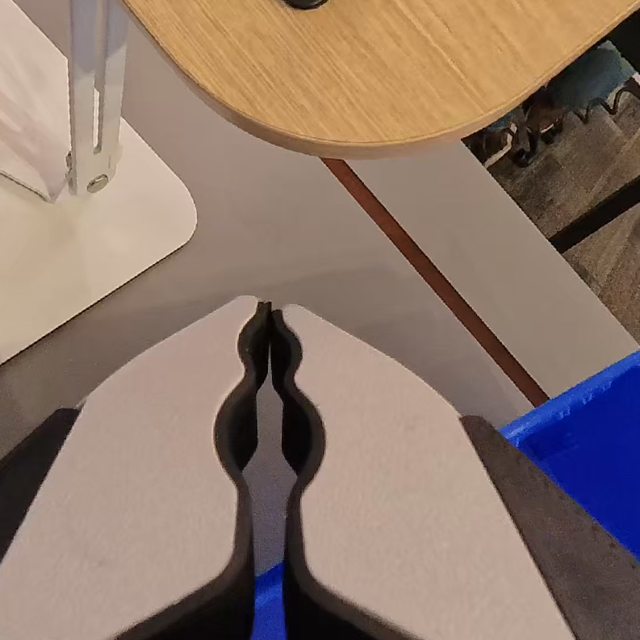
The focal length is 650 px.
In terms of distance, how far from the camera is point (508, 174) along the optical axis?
2584mm

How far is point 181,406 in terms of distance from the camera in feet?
0.312

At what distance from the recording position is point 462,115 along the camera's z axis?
0.125m

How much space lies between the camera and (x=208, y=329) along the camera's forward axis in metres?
0.114

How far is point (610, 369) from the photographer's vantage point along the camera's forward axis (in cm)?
27.4

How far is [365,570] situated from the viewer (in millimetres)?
73

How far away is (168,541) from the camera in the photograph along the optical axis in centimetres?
7.4
